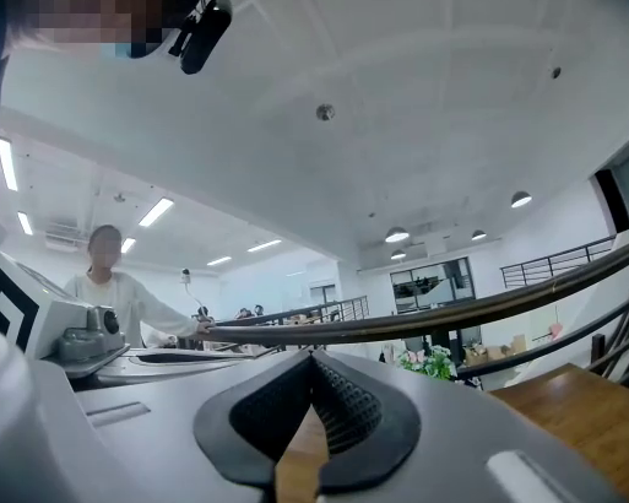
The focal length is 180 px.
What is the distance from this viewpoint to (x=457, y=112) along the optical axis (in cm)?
206.6

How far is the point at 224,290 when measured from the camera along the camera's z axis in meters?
5.90

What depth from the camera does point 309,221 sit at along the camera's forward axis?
326.3 centimetres

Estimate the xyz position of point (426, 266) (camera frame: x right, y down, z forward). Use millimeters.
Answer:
(3918, 533, 5959)

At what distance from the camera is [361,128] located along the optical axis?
2.43 meters

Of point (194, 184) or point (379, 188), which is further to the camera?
point (379, 188)

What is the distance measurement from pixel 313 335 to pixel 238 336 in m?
0.40

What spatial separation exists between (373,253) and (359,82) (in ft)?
17.93

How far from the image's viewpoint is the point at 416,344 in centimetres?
591.9

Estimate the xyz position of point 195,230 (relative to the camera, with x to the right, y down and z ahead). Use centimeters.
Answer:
(-304.6, -55.6, 428.2)

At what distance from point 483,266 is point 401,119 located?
5.62m

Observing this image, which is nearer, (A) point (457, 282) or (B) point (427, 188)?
(B) point (427, 188)

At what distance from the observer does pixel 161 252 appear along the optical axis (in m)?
4.56

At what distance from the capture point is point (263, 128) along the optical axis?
7.364 ft

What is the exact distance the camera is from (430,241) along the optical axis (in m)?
5.38

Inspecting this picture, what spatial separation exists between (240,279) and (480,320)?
20.462 ft

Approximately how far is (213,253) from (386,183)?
529.5cm

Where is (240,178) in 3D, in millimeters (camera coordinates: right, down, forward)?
(-827, -824, 1938)

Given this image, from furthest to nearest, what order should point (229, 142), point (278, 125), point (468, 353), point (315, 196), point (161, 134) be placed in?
1. point (468, 353)
2. point (315, 196)
3. point (278, 125)
4. point (229, 142)
5. point (161, 134)

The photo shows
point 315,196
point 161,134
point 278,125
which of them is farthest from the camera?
point 315,196

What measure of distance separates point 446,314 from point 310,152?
9.765 ft

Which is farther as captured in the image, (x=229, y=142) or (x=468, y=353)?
(x=468, y=353)

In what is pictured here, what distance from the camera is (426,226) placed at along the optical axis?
5.71 m
